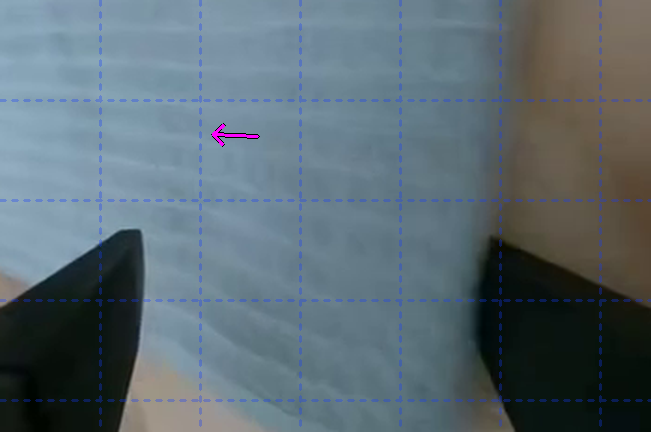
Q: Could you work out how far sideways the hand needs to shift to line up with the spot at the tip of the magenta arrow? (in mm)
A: Left 20 mm.
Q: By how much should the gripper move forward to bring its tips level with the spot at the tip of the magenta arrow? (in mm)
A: 30 mm.
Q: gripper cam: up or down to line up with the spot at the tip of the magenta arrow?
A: Up.
